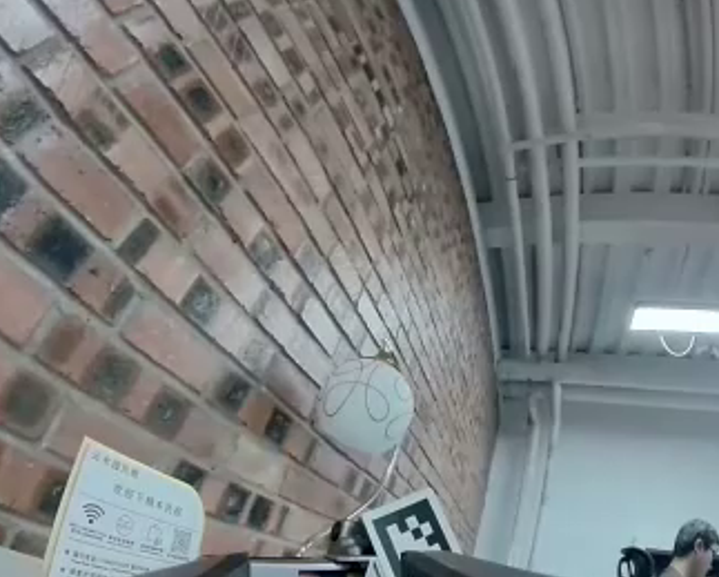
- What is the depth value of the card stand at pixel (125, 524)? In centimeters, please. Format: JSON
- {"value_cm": 14.4}
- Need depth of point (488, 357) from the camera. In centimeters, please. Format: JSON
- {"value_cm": 219.2}
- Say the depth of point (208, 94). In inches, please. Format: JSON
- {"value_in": 15.0}
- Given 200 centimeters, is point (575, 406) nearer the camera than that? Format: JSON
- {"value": false}
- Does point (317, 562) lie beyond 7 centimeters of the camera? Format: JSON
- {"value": true}
